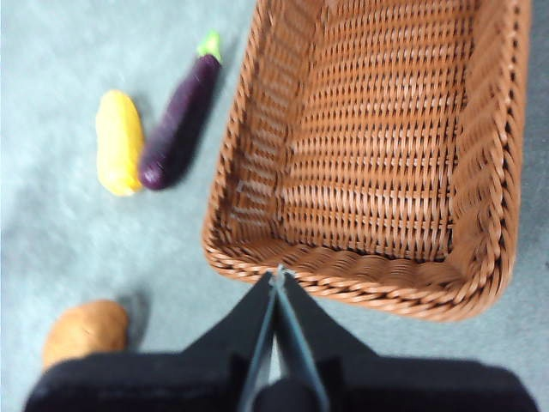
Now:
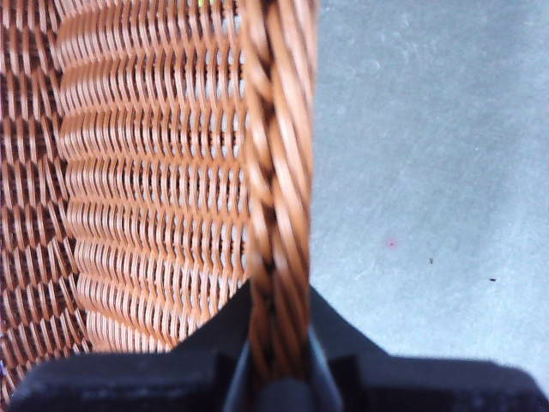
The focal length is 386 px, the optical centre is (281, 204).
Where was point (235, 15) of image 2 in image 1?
out of view
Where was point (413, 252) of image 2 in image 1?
hidden
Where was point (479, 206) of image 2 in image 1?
out of view
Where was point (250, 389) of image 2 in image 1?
on the gripper
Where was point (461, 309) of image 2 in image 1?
out of view
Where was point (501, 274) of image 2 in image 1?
out of view
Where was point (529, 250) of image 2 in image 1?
out of view
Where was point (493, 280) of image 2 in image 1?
out of view
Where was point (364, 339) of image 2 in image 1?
on the gripper
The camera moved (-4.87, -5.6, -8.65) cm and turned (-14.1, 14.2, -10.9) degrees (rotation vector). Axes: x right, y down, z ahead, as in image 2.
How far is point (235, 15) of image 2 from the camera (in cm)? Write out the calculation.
Same point in image 1: out of view, so can't triangulate
Depth by eye ≈ 16.2 cm
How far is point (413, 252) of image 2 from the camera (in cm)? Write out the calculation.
Same point in image 1: hidden, so can't triangulate
Depth by eye ≈ 35.8 cm
